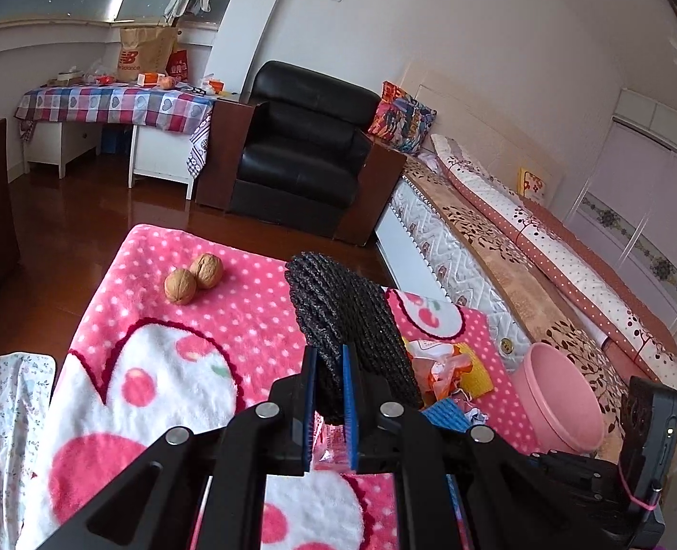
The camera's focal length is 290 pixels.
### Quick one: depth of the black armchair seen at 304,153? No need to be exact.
The depth is 132 cm.

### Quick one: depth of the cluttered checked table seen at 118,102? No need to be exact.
The depth is 90 cm.

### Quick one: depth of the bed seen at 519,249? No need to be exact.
The depth is 92 cm.

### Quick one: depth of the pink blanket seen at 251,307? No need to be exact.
The depth is 29 cm.

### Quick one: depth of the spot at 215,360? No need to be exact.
The depth is 23 cm.

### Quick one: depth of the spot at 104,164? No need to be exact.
The depth is 130 cm.

